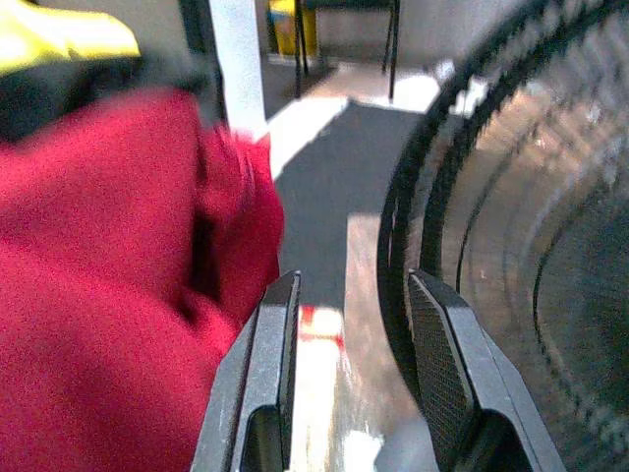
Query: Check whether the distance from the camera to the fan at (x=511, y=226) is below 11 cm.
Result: No.
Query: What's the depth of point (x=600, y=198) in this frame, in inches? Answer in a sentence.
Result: In this image, the depth of point (x=600, y=198) is roughly 8.2 in.
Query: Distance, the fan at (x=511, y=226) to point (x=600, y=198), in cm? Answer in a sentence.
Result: Between the fan at (x=511, y=226) and point (x=600, y=198), the distance is 4.6 cm.
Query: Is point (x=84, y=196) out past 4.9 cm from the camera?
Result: Yes.
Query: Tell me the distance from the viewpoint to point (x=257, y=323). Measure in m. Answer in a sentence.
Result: From the lens, point (x=257, y=323) is about 0.081 m away.
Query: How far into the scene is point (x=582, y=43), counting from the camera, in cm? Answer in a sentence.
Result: The camera is separated from point (x=582, y=43) by 19.2 cm.
